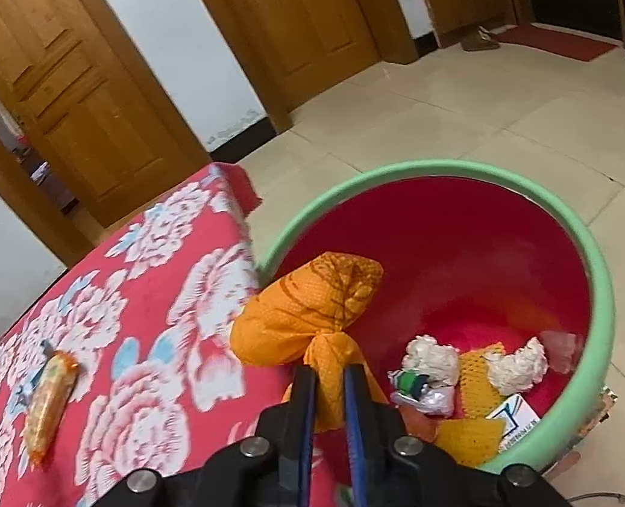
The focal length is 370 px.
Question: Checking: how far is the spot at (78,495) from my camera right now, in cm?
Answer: 17.2 centimetres

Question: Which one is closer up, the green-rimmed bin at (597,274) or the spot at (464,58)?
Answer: the green-rimmed bin at (597,274)

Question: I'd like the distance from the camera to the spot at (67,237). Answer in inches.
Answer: 66.8 inches

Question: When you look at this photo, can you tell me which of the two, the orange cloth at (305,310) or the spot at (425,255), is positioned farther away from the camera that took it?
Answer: the spot at (425,255)

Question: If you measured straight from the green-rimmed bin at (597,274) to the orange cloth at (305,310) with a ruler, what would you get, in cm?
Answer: 14.6 centimetres

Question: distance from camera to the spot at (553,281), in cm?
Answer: 23.0 centimetres

